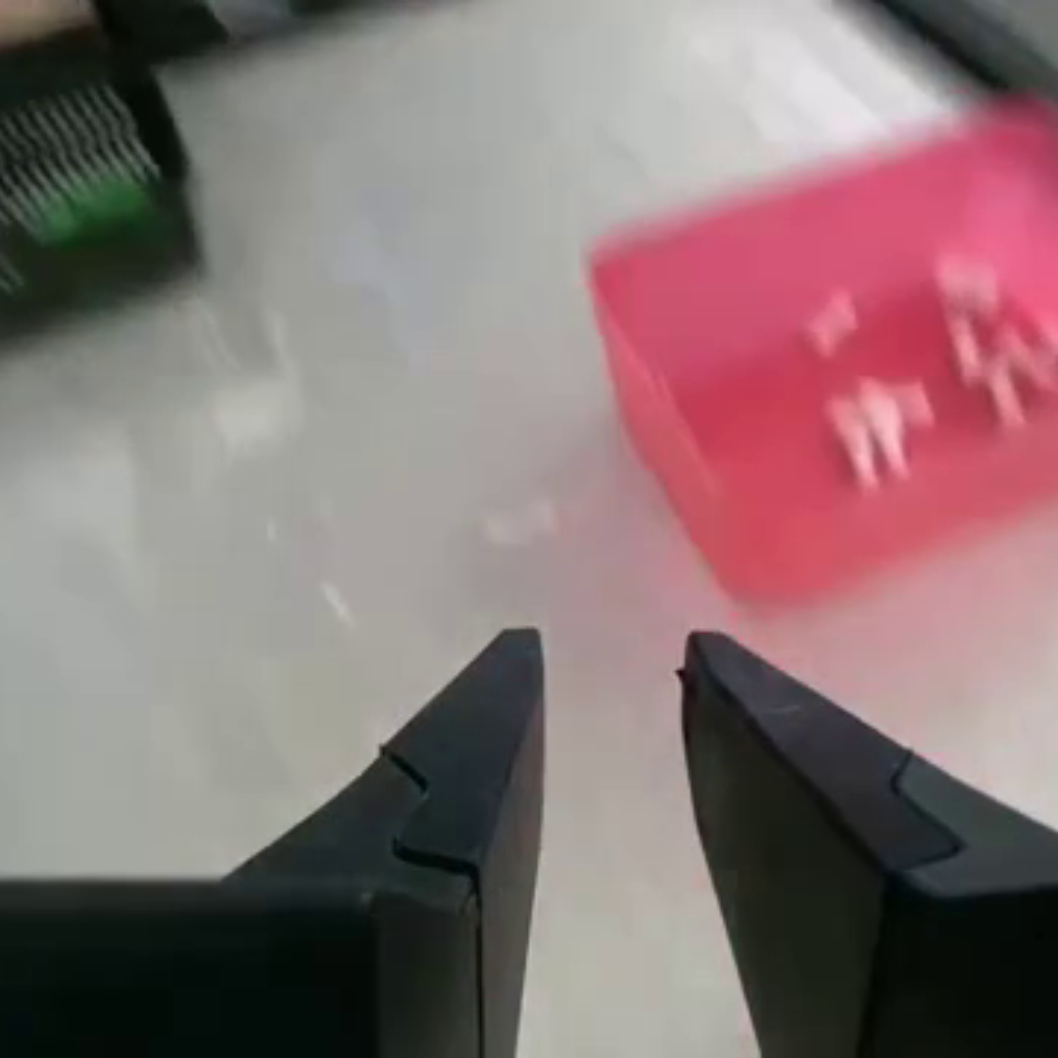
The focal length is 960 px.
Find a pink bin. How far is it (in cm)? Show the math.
Position in the image: (774, 304)
Edges: (871, 157), (1012, 512)
Span in pixels = √((1012 - 871)² + (512 - 157)²) = 382 px
Actual span ≈ 13.6 cm
Distance from the camera = focal length × actual span / span in pixels = 960 × 13.6 / 382 = 34.2 cm
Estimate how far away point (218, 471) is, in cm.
37.4
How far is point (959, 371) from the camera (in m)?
0.360
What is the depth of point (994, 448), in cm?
26.9
